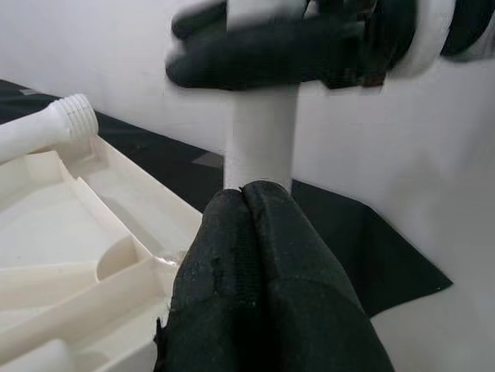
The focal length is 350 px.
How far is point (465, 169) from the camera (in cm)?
31.5
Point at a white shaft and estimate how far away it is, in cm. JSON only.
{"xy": [68, 119], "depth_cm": 39.6}
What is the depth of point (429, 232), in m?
0.352
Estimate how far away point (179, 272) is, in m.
0.069
